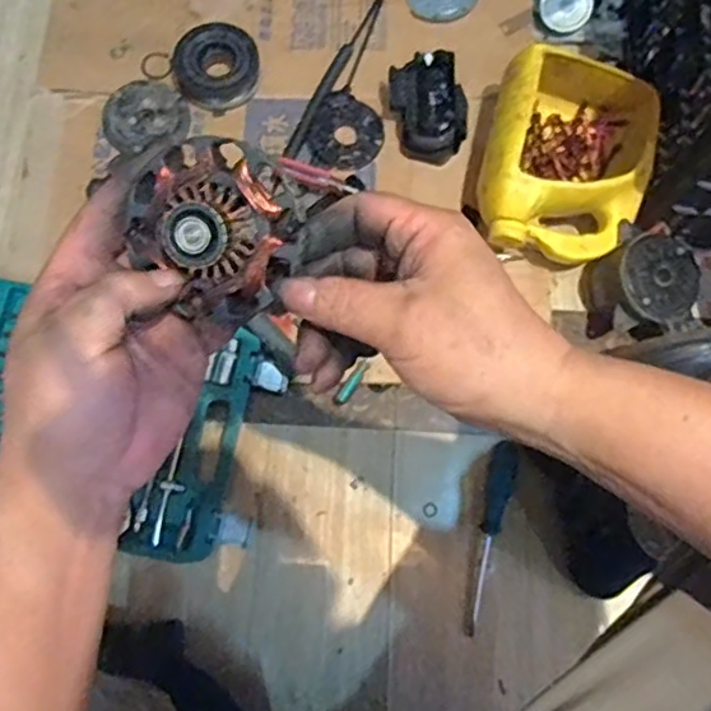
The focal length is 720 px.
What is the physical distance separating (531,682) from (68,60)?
0.921 m

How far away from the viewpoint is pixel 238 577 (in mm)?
756

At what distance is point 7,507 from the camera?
0.921 feet

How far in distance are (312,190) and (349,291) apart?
592mm

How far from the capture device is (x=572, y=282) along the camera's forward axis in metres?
0.856

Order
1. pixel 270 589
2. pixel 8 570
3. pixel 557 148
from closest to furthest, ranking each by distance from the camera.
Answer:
pixel 8 570
pixel 270 589
pixel 557 148

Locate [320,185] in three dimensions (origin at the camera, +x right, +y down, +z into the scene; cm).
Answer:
(-4.1, -20.1, 84.2)

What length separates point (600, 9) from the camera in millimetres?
946

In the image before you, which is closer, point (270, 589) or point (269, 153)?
point (270, 589)

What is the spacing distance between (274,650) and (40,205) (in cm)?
58.1

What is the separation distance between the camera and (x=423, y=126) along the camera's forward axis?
2.732ft

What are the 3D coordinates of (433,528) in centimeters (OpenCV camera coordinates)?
(8.4, 18.4, 77.7)

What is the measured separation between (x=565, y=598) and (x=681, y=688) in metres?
0.382

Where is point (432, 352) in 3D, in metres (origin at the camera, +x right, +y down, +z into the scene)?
(0.030, -0.001, 0.283)

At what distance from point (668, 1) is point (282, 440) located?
2.260ft

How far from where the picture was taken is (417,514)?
78.0 centimetres

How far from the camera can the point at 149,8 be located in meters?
0.950

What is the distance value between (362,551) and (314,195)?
0.418 meters

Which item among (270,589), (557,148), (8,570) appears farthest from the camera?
(557,148)

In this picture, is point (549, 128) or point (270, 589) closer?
point (270, 589)

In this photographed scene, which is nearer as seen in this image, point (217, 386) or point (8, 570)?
point (8, 570)

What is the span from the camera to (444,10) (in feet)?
3.085

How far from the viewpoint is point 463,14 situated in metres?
0.942
